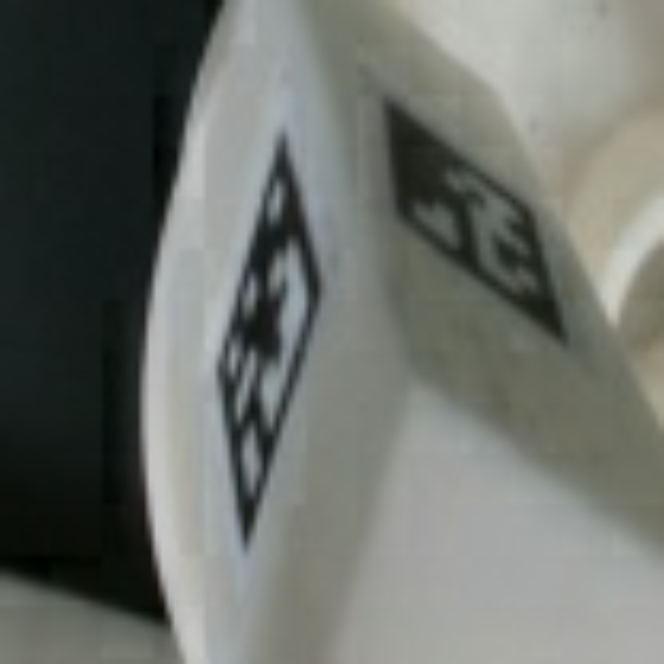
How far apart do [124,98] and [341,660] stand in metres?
0.102

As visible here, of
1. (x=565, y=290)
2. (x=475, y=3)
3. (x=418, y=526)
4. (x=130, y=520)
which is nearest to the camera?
(x=418, y=526)

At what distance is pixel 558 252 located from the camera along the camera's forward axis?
4.56 inches

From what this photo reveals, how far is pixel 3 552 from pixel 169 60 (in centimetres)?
6.3

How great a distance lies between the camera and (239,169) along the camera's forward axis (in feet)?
0.411

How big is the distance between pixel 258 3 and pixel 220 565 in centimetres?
4.0

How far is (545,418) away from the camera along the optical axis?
88 millimetres

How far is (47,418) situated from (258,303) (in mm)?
87

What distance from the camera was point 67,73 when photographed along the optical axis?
17.3 centimetres

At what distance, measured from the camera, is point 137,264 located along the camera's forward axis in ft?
0.595

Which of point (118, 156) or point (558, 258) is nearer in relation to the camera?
point (558, 258)

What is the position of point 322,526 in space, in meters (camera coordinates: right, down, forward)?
(-0.001, 0.010, 0.091)

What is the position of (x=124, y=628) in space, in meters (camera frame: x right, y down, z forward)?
(-0.038, 0.031, 0.196)

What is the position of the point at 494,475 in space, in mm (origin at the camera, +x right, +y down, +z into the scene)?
(13, 7, 83)

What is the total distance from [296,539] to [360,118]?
0.027 meters

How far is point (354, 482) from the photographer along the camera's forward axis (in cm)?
8.7

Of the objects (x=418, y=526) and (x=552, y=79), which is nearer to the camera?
(x=418, y=526)

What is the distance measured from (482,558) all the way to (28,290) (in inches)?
4.67

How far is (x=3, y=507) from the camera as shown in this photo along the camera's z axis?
19.3cm

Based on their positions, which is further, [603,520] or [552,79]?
[552,79]

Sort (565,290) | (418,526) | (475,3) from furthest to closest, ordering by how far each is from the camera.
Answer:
(475,3)
(565,290)
(418,526)

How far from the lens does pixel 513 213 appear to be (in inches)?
4.57

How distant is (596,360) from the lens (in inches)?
4.07
